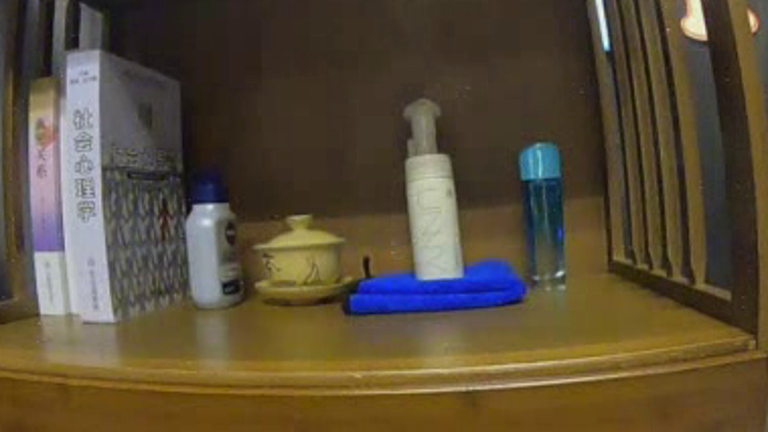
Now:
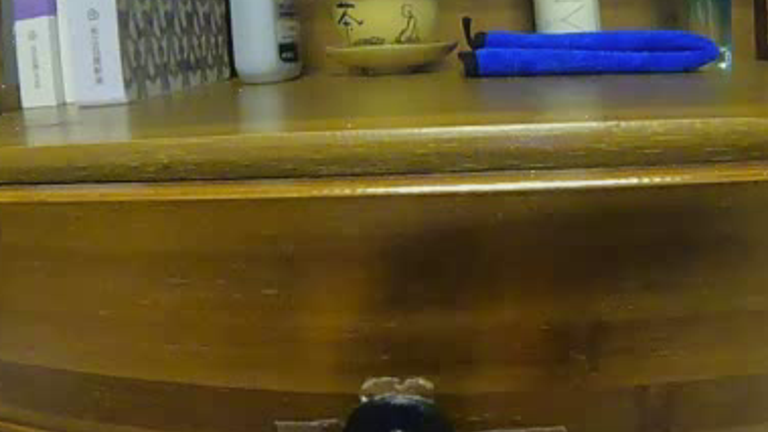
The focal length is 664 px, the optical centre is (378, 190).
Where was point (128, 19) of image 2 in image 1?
[115, 265]
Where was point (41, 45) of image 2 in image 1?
[54, 272]
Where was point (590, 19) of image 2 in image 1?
[451, 259]
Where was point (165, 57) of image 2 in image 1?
[142, 288]
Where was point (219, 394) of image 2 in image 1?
out of view
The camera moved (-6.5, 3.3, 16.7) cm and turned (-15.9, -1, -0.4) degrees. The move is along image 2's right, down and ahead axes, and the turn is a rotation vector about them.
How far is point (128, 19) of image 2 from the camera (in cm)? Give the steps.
Same point in image 1: (115, 265)
Lens distortion: too large to triangulate
Depth ~ 33.4 cm
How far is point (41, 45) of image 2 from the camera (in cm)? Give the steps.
Same point in image 1: (54, 272)
Lens distortion: too large to triangulate
Depth ~ 36.1 cm
